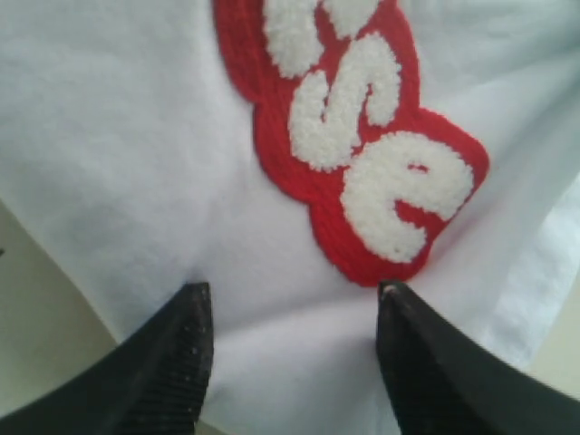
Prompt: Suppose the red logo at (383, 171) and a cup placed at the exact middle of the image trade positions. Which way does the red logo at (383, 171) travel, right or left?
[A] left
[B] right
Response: [A] left

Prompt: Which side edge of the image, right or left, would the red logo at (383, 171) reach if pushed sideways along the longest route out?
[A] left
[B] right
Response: [A] left

